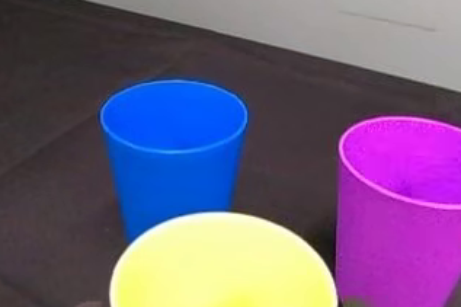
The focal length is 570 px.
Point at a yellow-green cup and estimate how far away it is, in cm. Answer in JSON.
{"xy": [226, 298], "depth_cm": 19.7}
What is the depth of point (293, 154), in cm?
37.0
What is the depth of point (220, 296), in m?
0.197
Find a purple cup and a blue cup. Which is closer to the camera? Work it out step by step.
Purple cup: at (422, 184), depth ≈ 25.5 cm
Blue cup: at (173, 133), depth ≈ 28.8 cm
Comparison: 25.5 < 28.8
Closer to the camera: purple cup
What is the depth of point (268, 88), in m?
0.449
